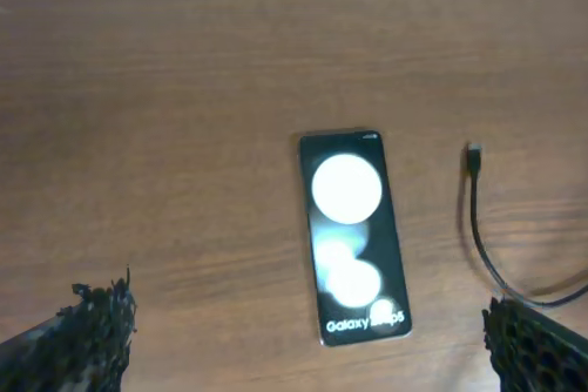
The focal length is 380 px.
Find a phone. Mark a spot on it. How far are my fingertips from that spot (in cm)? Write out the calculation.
Where the fingertips would meet: at (313, 316), depth: about 9.5 cm
Phone: at (357, 264), depth: about 29.5 cm
Ahead = object depth - fingertip depth = 29.5 - 9.5 = 20.0 cm
Right of the fingertips: about 3.2 cm
Down from the fingertips: about 3.1 cm
Straight-line distance = sqrt(ahead^2 + right^2 + down^2) = sqrt(20.0^2 + 3.2^2 + 3.1^2) = 20.5 cm
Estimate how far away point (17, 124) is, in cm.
30.3
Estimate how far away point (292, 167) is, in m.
0.316
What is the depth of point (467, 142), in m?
0.335
